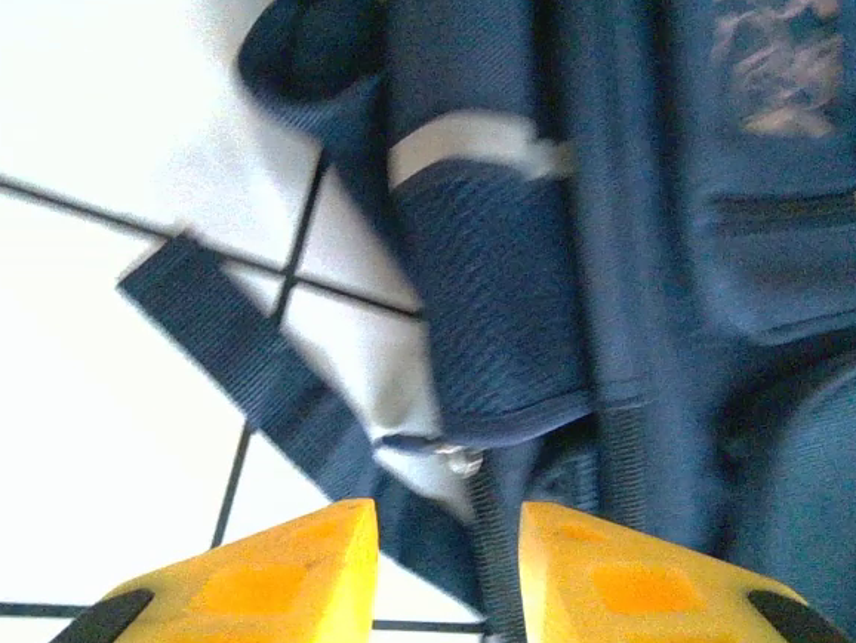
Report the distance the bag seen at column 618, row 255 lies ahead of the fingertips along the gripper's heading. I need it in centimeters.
7.9
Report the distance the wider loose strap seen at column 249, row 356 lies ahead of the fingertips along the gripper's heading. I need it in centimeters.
7.2
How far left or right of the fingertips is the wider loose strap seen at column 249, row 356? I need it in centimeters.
5.4 left
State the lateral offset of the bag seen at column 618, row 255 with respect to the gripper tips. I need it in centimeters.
4.6 right
